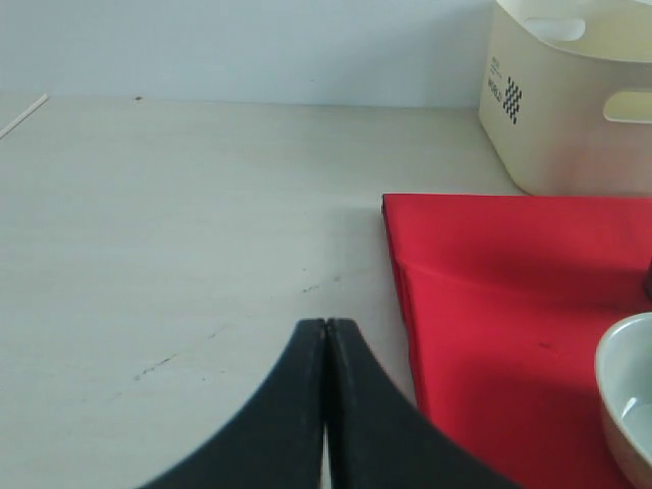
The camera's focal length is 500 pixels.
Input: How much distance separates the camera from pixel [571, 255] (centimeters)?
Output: 40.0 cm
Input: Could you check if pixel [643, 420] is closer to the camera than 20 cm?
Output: No
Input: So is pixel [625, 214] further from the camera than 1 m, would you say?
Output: No
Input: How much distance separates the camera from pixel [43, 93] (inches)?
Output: 26.4 in
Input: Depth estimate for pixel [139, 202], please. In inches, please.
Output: 18.6 in
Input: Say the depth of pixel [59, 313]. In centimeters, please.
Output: 35.6 cm
